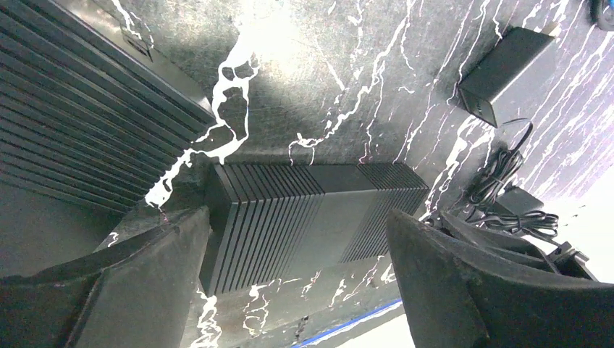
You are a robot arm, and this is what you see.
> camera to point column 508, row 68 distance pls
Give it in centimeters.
The camera is 18.0 centimeters from point column 508, row 68.
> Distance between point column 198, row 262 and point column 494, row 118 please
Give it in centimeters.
Estimated: 19.1 centimeters.
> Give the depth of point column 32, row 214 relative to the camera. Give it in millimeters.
The camera is 94 millimeters from point column 32, row 214.
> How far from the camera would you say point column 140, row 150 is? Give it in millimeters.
Point column 140, row 150 sits about 98 millimeters away.
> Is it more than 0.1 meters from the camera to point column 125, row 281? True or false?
False
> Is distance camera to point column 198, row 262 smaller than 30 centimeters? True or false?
True
